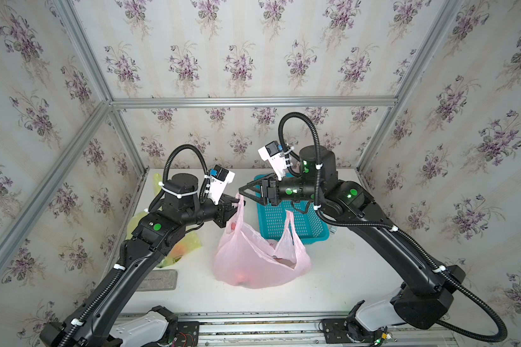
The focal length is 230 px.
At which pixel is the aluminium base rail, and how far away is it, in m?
(267, 332), 0.756 m
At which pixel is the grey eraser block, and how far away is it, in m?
(154, 280), 0.820 m
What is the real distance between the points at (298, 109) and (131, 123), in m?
0.76
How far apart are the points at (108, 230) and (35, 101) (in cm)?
52.3
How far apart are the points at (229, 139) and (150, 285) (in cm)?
71.6
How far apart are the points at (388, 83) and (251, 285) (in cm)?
96.0
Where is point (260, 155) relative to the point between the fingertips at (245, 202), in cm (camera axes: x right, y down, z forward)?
3.5, -11.6, -9.8
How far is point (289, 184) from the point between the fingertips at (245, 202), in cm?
15.9
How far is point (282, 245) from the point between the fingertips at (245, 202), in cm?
16.9
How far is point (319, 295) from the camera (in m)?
0.83
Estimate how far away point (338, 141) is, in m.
1.15
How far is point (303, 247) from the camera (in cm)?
58.4
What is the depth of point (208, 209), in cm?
55.4
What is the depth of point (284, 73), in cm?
90.7
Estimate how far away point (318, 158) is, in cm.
44.3
